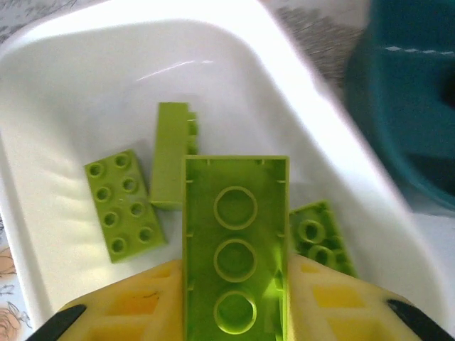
<question>If the image were cropped to keep only x < width / 2, would the part of the white plastic tray at pixel x=87, y=74 be cut out?
(a) yes
(b) no</question>
<answer>(b) no</answer>
<question>Suppose the image is cut in two down the middle and only the left piece is saved. Is the part of the white plastic tray at pixel x=87, y=74 in the saved piece?
(a) no
(b) yes</question>
<answer>(b) yes</answer>
